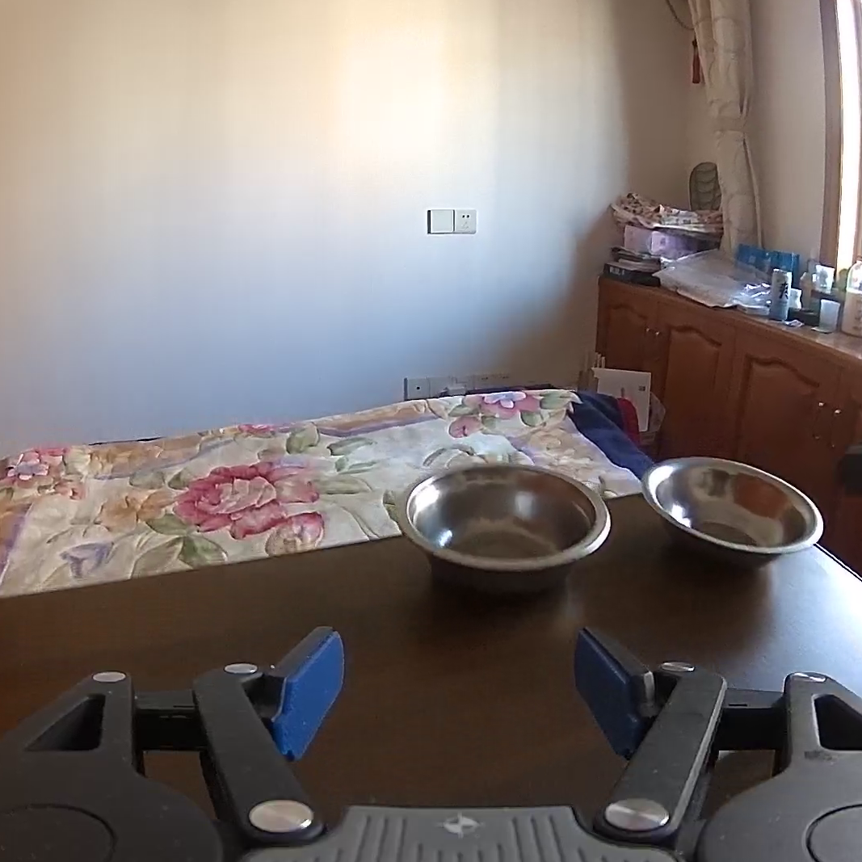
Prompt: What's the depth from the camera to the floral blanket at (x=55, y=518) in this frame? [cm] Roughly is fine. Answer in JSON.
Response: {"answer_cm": 89}

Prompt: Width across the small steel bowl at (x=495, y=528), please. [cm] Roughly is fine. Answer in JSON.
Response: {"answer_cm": 12}

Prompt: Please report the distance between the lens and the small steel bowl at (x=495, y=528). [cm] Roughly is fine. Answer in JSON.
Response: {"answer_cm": 41}

